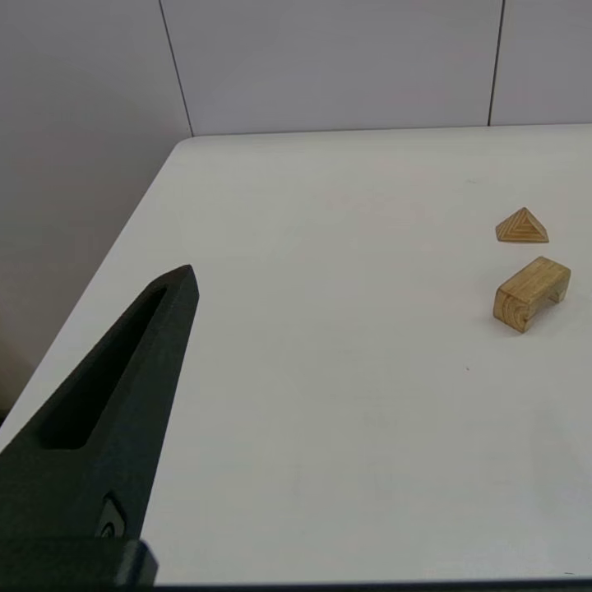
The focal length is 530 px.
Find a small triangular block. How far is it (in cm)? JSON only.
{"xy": [520, 228], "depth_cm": 50.2}
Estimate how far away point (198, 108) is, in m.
0.689
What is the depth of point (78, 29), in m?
0.623
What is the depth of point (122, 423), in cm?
8.1
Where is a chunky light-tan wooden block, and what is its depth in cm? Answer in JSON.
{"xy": [538, 284], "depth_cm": 40.5}
